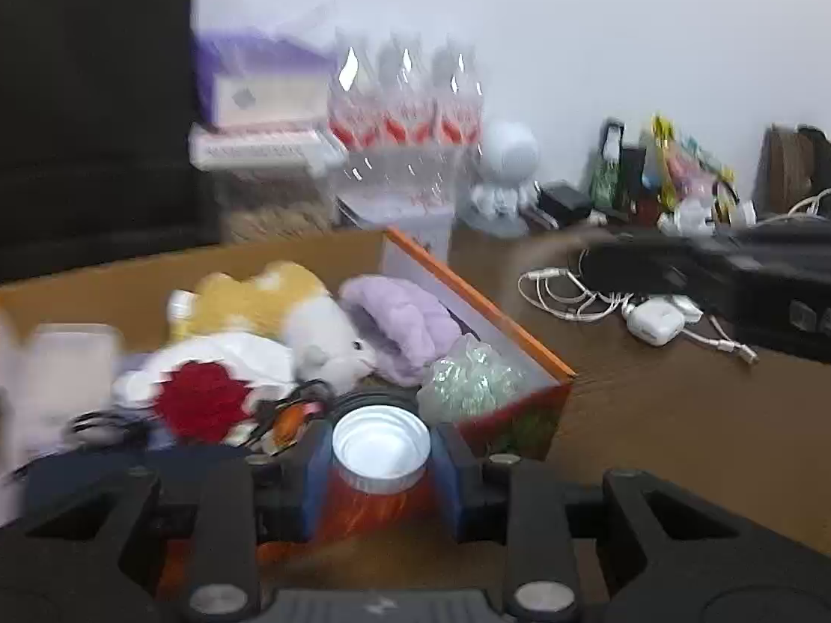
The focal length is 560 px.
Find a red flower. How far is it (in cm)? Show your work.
Location: (198, 401)
Endpoints: (175, 371), (230, 430)
Size in the image = sqrt((230 - 175)^2 + (430 - 371)^2) = 81 px
Real size: about 4.7 cm
Distance = focal length * real size / size in the image = 560 * 4.7 / 81 = 32.5 cm
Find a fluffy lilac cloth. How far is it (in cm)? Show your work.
Location: (397, 317)
Endpoints: (372, 345), (421, 287)
Size in the image = sqrt((421 - 372)^2 + (345 - 287)^2) = 76 px
Real size: about 5.5 cm
Distance = focal length * real size / size in the image = 560 * 5.5 / 76 = 40.5 cm
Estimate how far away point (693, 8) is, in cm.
67.8
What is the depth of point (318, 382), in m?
0.34
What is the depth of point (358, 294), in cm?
38.9
